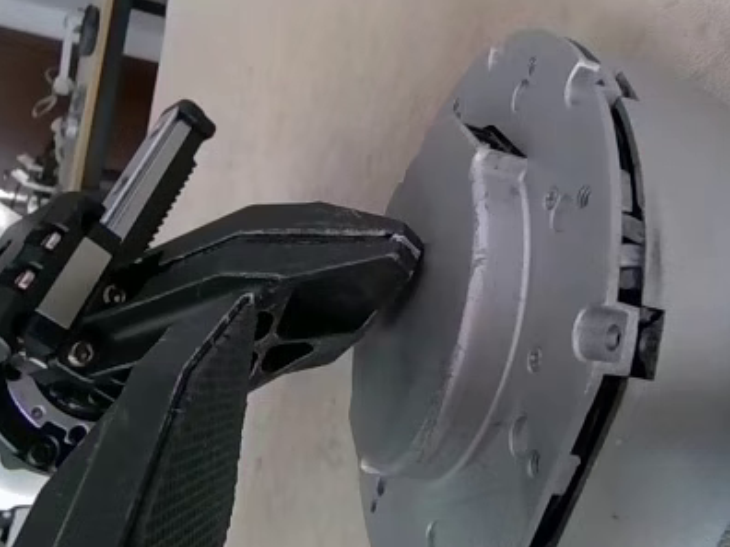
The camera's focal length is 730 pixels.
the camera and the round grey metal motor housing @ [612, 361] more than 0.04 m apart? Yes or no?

Yes.

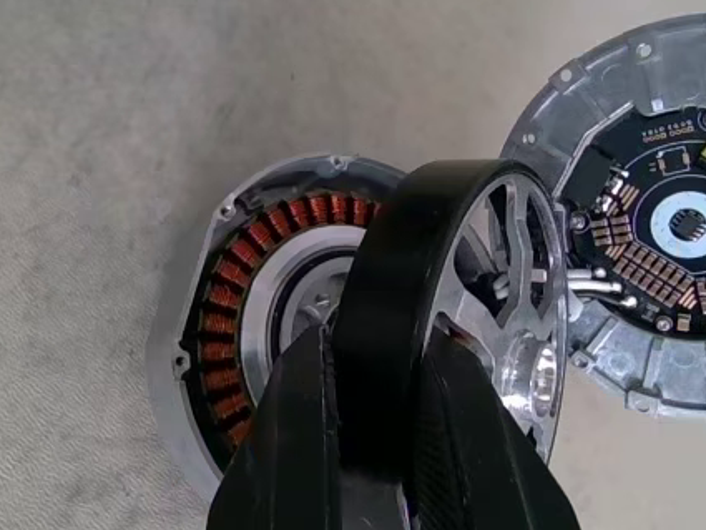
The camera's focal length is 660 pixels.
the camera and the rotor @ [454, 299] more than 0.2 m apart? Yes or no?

No.

